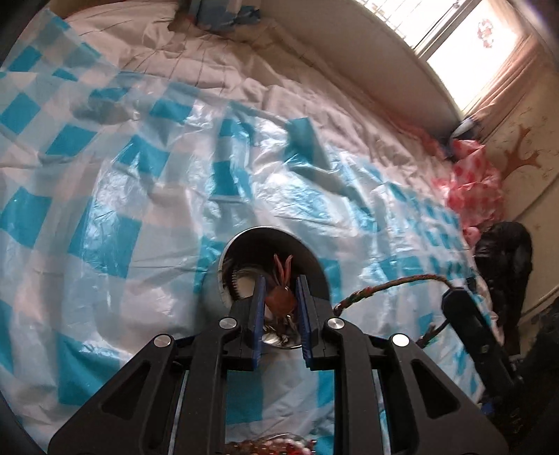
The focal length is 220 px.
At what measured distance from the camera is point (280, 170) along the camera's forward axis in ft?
1.00

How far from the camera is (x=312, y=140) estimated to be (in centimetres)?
35.9

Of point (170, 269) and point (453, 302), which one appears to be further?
point (170, 269)

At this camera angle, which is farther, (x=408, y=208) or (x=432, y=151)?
(x=432, y=151)

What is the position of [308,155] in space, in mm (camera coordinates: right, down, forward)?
(53, -125, 360)

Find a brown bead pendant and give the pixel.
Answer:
(280, 301)

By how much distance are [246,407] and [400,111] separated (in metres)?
1.27

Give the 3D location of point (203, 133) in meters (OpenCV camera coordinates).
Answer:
(-0.103, -0.132, 0.269)

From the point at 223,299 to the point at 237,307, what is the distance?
0.03 metres

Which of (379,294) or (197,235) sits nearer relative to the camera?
(197,235)

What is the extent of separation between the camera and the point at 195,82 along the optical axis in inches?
12.34

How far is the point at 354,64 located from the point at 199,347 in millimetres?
1062

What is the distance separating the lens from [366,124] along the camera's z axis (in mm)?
591

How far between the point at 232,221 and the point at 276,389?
0.16 m

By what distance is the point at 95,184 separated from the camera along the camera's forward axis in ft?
0.45

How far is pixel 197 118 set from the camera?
0.908 feet

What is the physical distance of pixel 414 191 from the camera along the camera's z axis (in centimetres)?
57.6

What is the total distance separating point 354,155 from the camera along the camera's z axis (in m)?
0.46

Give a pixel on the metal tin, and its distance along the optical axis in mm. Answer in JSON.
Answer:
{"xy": [276, 245], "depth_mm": 186}
